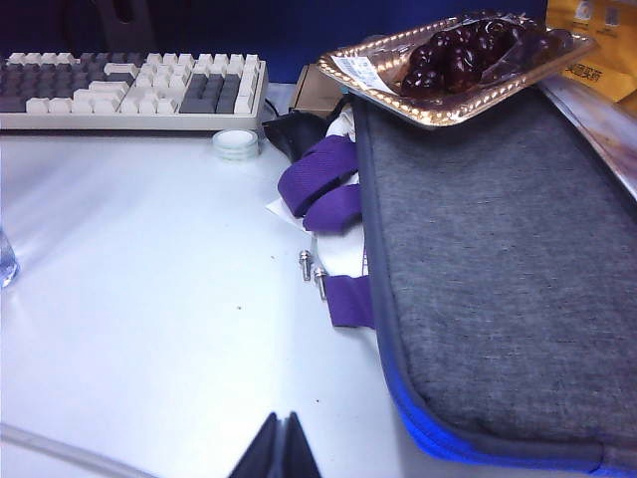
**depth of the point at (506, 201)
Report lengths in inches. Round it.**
roughly 11 in

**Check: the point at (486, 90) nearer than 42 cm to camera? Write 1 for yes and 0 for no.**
1

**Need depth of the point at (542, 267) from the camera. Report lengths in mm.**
roughly 233 mm

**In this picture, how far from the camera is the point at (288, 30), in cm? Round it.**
roughly 63 cm

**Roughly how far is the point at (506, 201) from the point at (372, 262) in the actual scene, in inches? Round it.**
roughly 4 in

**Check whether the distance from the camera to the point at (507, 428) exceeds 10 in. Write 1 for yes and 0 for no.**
0

